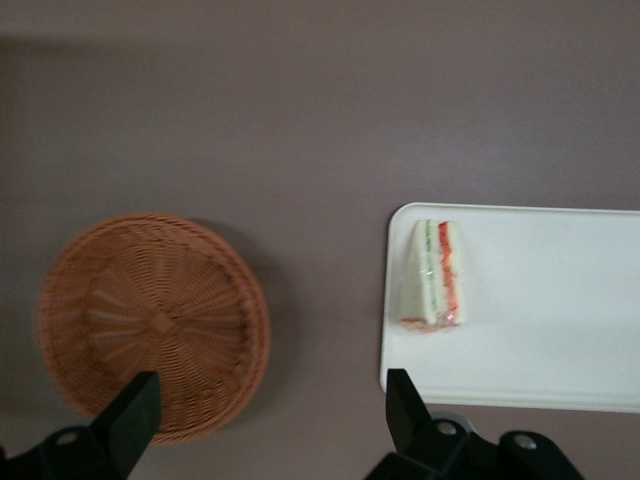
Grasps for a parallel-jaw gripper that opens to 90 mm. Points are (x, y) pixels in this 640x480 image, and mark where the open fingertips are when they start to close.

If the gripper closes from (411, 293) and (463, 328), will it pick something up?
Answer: No

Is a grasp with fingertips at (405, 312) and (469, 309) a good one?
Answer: Yes

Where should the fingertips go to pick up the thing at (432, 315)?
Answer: [[407, 282], [467, 311]]

